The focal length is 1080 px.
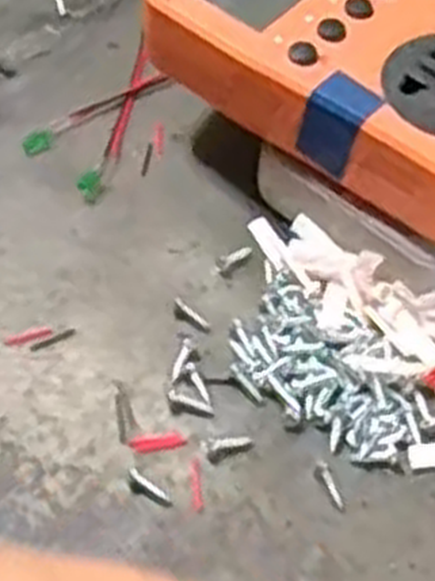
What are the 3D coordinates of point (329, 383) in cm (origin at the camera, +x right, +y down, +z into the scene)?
(3.3, 2.7, 32.3)

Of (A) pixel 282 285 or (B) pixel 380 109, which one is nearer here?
(B) pixel 380 109

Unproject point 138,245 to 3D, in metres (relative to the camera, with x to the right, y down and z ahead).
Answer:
(-0.026, -0.015, 0.355)

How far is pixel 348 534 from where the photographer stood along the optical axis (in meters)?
0.304

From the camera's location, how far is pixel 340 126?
0.308m

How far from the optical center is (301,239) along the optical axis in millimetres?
346

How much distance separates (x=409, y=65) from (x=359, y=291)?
0.231 ft

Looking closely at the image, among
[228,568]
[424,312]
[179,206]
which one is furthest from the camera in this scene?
[179,206]

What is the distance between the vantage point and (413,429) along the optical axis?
31.8 centimetres

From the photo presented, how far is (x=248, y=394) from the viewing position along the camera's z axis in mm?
323

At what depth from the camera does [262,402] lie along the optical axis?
1.058 ft

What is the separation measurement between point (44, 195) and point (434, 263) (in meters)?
0.132

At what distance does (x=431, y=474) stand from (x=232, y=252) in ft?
0.305

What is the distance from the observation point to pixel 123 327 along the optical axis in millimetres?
337

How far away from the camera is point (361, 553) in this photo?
0.302 metres

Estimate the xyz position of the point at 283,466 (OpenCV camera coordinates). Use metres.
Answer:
(0.019, 0.050, 0.314)

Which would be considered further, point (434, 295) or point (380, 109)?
point (434, 295)

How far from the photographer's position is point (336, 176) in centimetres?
32.1

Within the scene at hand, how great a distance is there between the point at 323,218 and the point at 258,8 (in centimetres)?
6.8

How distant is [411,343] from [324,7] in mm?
105

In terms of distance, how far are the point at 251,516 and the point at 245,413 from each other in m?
0.030

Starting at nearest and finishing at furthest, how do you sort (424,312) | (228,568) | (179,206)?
(228,568), (424,312), (179,206)
